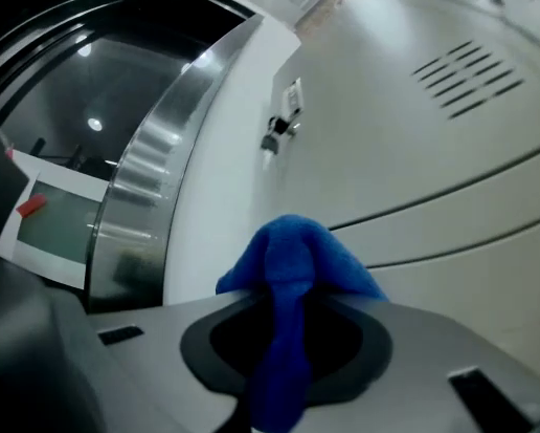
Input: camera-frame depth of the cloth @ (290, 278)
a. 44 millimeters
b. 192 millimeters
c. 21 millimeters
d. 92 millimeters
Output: d. 92 millimeters
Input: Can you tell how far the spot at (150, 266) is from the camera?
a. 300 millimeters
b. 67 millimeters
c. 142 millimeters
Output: c. 142 millimeters
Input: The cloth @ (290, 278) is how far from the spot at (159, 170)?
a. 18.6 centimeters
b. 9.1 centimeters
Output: a. 18.6 centimeters
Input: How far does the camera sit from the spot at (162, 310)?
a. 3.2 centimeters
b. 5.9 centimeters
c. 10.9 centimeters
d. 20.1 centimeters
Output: b. 5.9 centimeters
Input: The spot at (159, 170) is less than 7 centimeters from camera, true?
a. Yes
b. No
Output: b. No
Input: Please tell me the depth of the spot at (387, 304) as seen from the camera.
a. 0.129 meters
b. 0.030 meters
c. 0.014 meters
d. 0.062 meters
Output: d. 0.062 meters
